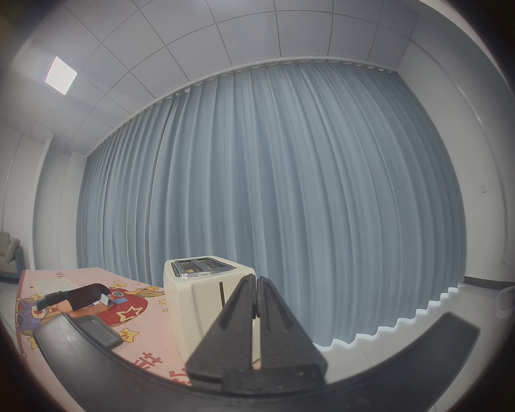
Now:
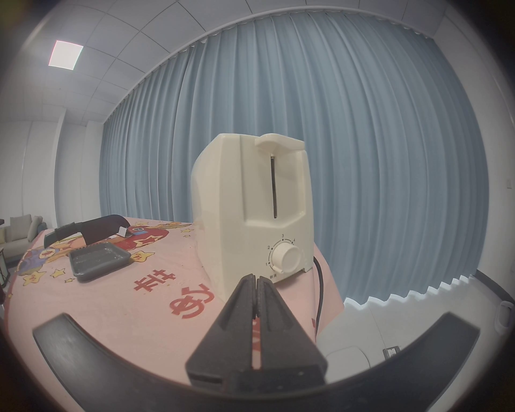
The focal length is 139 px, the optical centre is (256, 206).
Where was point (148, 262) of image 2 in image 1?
[136, 343]
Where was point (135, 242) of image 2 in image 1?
[118, 315]
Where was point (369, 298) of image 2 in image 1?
[357, 335]
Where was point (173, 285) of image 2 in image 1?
[162, 368]
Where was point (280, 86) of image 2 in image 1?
[253, 143]
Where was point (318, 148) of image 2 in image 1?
[290, 203]
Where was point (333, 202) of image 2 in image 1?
[307, 253]
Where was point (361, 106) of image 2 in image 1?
[329, 158]
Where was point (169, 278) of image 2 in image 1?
[157, 362]
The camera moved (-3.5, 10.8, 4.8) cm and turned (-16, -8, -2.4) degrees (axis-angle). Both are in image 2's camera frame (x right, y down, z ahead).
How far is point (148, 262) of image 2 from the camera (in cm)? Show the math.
Same point in image 1: (136, 343)
Lens distortion: too large to triangulate
Depth ~ 18.7 cm
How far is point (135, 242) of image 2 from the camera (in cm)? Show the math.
Same point in image 1: (118, 315)
Lens distortion: too large to triangulate
Depth ~ 27.2 cm
